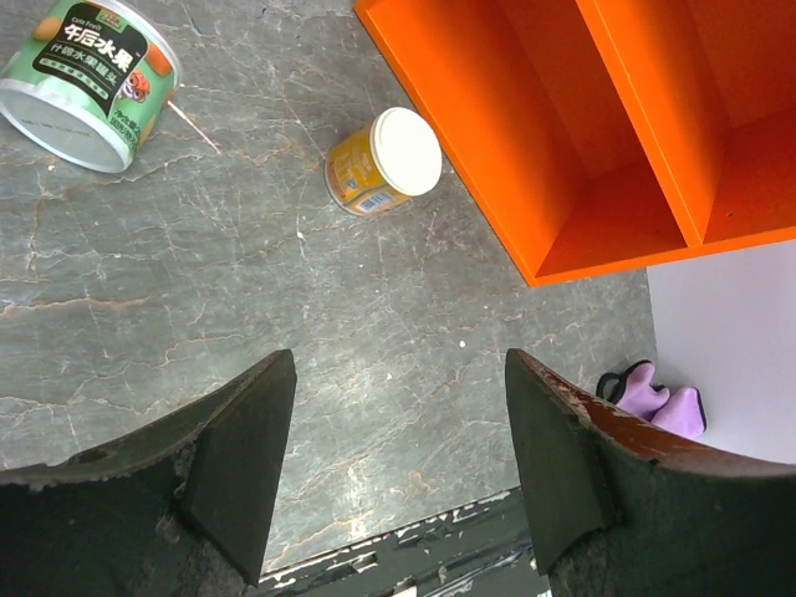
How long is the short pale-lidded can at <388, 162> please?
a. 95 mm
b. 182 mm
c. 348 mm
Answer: a.
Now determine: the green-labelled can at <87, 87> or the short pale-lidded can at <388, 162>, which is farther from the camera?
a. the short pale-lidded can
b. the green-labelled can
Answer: a.
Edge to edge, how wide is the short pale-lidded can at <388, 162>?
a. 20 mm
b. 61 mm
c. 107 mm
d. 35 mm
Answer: b.
